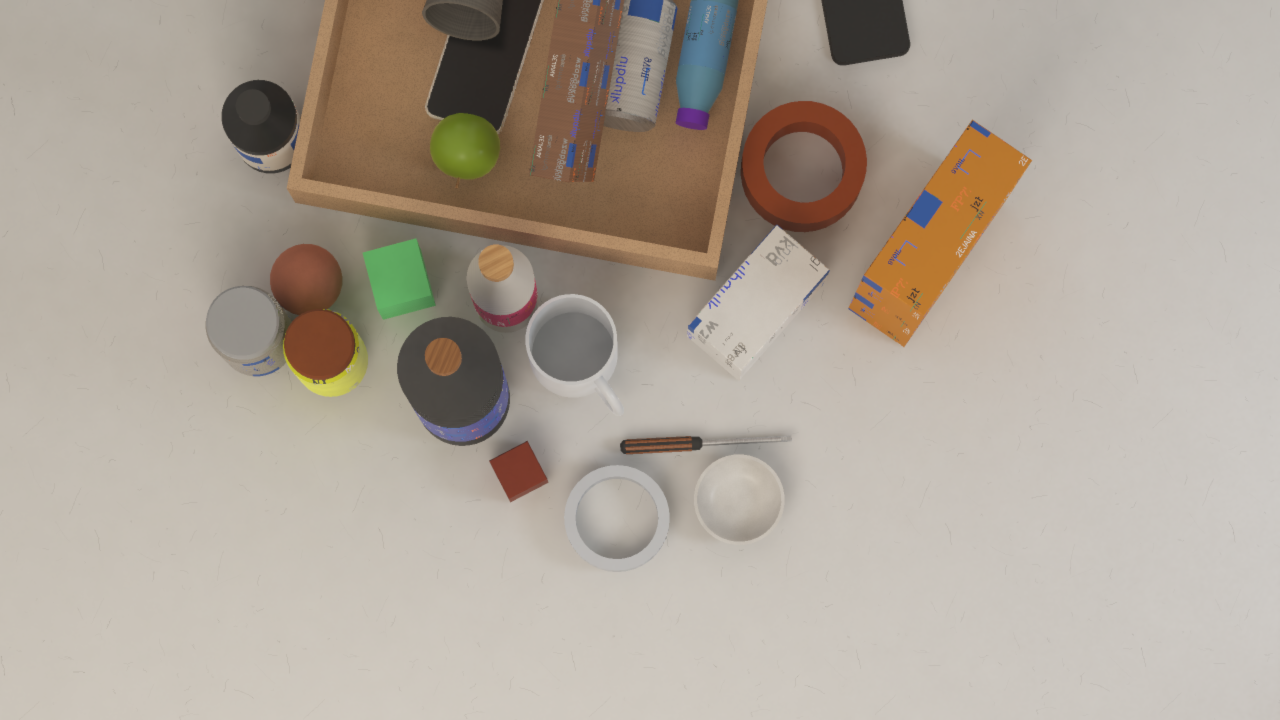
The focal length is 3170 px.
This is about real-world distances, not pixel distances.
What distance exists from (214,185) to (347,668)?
46.9 cm

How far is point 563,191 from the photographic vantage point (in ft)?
9.724

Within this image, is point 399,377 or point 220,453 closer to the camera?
point 399,377

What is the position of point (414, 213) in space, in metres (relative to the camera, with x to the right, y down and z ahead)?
(-0.206, -0.134, 2.896)

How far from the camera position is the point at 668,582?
2920mm

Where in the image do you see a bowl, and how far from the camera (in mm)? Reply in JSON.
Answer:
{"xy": [739, 499], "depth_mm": 2926}

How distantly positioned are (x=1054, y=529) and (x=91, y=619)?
2.926 feet

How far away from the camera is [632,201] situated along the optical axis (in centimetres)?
296.3

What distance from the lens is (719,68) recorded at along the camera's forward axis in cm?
294.1

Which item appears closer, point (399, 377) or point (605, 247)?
point (399, 377)

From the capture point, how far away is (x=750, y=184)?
2.919 meters

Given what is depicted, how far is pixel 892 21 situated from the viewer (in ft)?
9.776

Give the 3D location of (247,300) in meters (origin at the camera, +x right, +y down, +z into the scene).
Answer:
(-0.351, -0.053, 2.834)

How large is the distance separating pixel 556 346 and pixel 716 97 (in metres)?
0.276

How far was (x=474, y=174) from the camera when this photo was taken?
292.3cm

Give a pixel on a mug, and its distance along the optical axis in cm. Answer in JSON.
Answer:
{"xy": [574, 348], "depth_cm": 294.4}

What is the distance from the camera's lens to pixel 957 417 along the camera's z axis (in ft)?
9.647

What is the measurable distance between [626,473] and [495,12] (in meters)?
0.441
